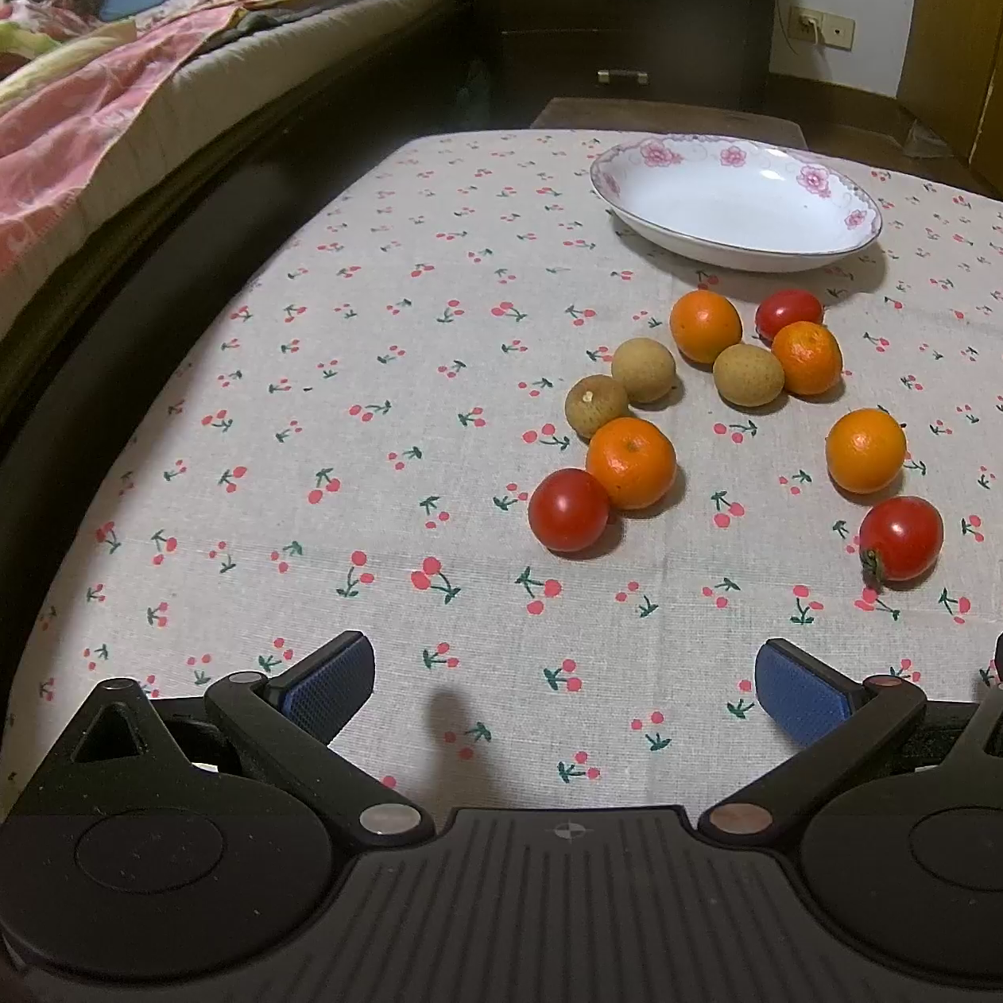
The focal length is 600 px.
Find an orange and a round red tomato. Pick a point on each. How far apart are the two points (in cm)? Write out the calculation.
Orange: at (630, 459), depth ~ 21.3 cm
Round red tomato: at (568, 509), depth ~ 20.0 cm
Gap in the image plane ~ 2.9 cm
Depth gap = 21.3 - 20.0 = 1.3 cm
Total distance = sqrt(gap in the image plane**2 + depth gap**2) = sqrt(2.9**2 + 1.3**2) = 3.2 cm
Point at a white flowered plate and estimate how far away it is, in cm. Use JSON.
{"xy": [740, 204], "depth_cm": 36.3}
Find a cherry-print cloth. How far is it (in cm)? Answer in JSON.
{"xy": [342, 455], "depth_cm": 24.3}
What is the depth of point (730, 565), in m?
0.210
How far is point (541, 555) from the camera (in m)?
0.215
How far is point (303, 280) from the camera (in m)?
0.323
